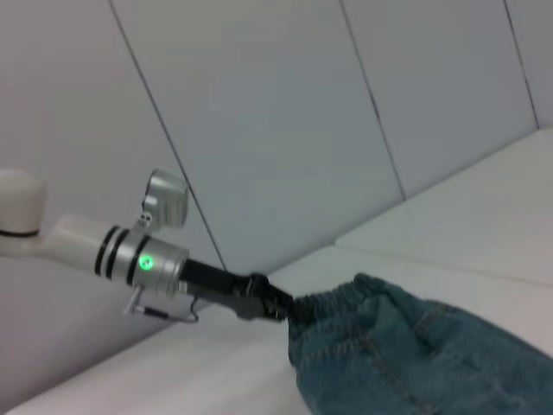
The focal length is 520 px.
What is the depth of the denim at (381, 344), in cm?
50.3
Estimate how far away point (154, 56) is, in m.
0.793
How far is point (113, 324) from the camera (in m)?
0.829
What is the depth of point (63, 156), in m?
0.761
